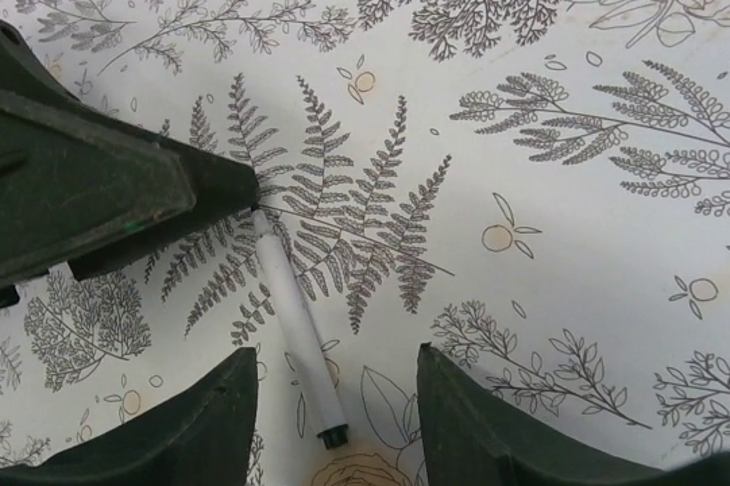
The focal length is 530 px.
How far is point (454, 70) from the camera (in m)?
0.168
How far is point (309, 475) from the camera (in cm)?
16.3
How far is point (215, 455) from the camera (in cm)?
9.6
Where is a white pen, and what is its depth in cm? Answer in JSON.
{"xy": [325, 416], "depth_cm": 16.2}
